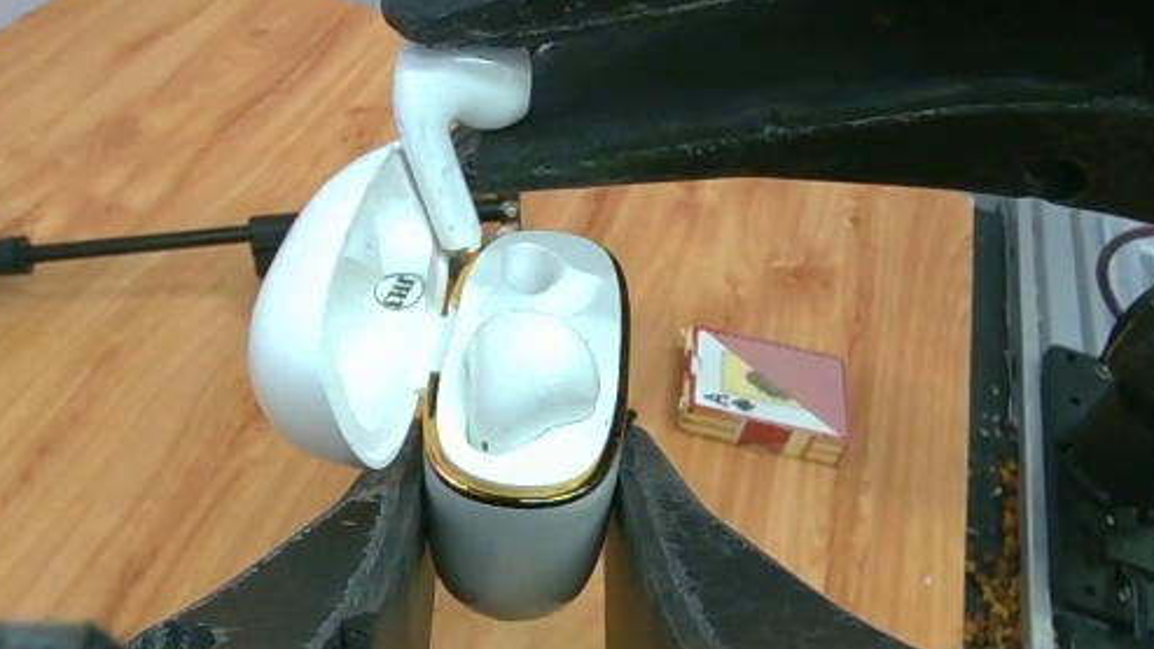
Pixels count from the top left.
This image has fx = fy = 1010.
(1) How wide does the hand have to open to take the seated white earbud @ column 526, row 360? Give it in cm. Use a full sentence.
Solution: The true width of the seated white earbud @ column 526, row 360 is 1.5 centimetres.
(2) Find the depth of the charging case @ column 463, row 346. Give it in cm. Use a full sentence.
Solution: Looking through the camera, the charging case @ column 463, row 346 is about 11.8 centimetres away.
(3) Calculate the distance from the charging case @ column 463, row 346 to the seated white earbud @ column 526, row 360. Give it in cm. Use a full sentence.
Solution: As the crow flies, the charging case @ column 463, row 346 to the seated white earbud @ column 526, row 360 is 1.0 centimetres.
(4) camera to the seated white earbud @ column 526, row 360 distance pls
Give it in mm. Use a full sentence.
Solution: The camera sees the seated white earbud @ column 526, row 360 at a depth of 111 millimetres.
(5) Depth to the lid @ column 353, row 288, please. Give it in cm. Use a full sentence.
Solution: The lid @ column 353, row 288 lies at roughly 11.1 centimetres from the camera.
